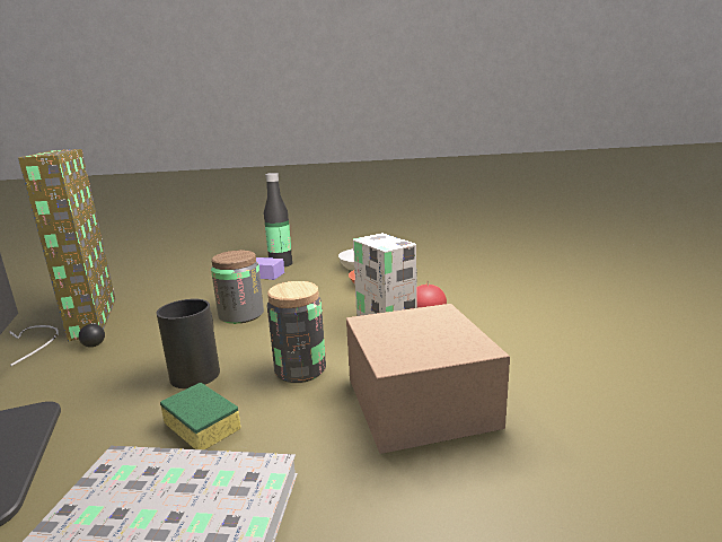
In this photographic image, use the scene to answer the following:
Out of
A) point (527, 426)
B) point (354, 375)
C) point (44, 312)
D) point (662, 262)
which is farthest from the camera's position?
point (662, 262)

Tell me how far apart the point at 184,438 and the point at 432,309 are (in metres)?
0.355

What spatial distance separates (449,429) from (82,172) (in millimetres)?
819

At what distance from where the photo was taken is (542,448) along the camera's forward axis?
519 mm

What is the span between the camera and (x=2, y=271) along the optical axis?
0.711 metres

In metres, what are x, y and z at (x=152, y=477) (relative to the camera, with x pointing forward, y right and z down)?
(0.468, -0.208, 0.206)

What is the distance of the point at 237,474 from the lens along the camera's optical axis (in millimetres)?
466

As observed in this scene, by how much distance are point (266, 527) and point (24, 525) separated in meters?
0.247

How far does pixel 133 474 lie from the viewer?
473 millimetres

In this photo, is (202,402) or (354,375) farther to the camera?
(354,375)

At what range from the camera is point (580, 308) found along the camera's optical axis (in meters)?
0.869

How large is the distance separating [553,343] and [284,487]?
48.7 centimetres

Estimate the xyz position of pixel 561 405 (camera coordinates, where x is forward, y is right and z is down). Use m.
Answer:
(0.592, 0.253, 0.171)

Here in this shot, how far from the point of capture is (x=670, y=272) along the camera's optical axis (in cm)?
103.1

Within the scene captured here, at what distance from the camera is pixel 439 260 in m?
1.187

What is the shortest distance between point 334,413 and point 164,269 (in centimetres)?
80.2

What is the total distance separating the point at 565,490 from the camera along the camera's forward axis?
462mm

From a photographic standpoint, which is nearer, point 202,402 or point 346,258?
point 202,402

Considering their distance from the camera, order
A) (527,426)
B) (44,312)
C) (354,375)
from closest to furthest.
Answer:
1. (527,426)
2. (354,375)
3. (44,312)

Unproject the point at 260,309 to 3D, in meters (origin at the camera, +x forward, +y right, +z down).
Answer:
(0.887, -0.191, 0.074)

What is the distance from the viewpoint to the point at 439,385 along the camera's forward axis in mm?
512

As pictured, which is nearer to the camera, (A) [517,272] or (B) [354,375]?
(B) [354,375]

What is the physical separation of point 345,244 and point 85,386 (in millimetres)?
812
